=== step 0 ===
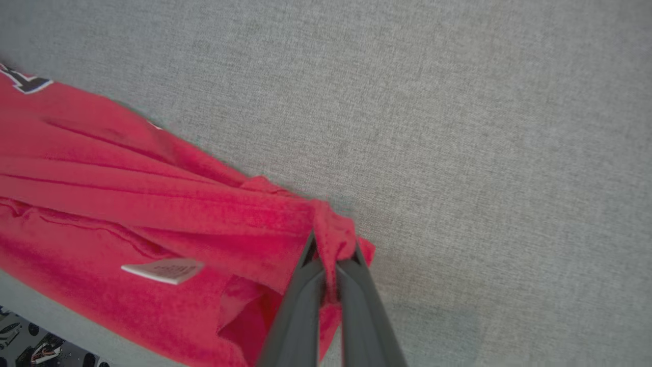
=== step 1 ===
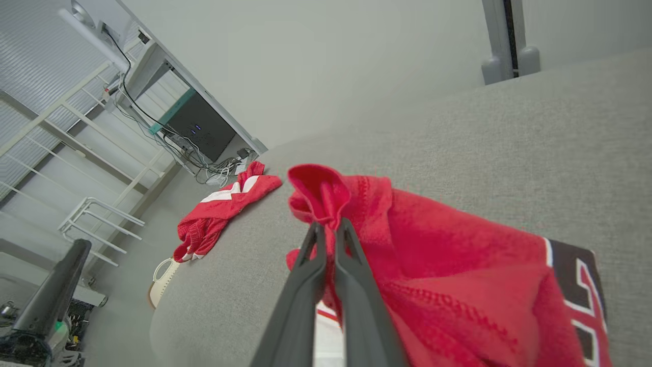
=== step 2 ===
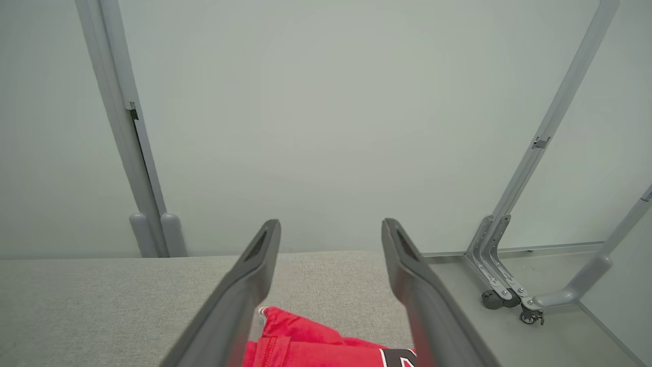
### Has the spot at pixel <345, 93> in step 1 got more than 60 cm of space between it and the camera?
yes

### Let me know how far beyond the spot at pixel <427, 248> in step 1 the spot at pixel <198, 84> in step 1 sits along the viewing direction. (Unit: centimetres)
87.8 cm

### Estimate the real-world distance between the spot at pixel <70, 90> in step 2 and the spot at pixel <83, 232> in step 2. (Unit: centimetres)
33.2 cm

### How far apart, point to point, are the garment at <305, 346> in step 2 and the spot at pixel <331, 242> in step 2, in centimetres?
54.9 cm

